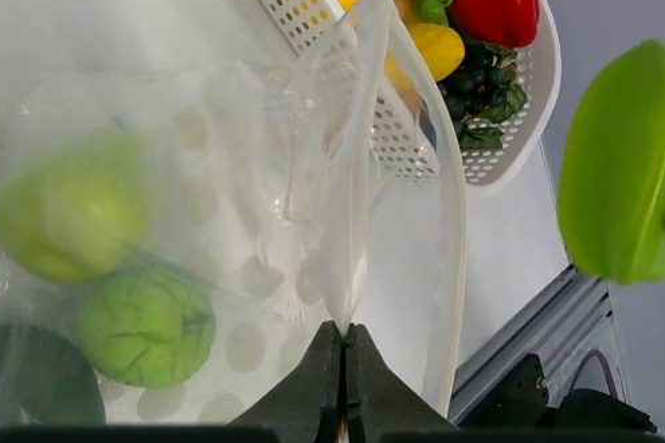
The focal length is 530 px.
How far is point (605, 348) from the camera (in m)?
0.752
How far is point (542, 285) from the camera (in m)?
0.650
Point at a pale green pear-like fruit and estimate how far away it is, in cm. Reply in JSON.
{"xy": [73, 216], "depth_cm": 26.6}
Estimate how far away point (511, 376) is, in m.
0.578
